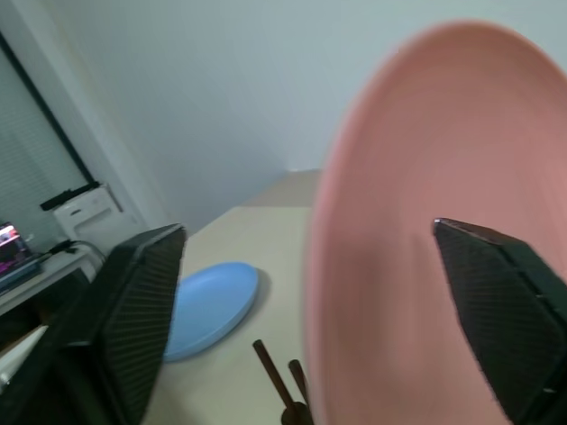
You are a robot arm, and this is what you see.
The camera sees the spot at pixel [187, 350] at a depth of 405mm.
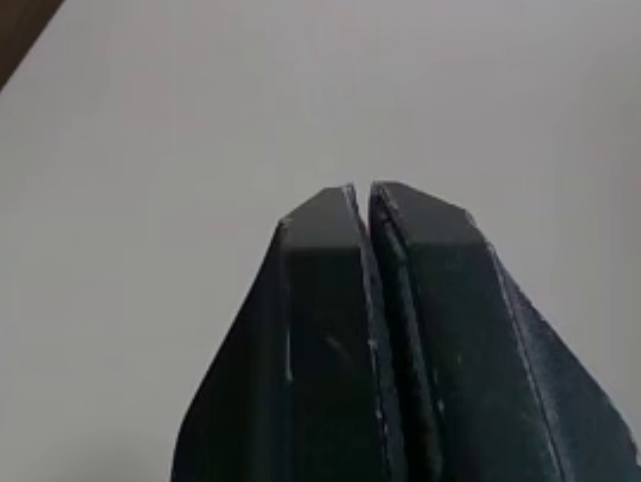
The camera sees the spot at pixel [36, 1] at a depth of 211mm.
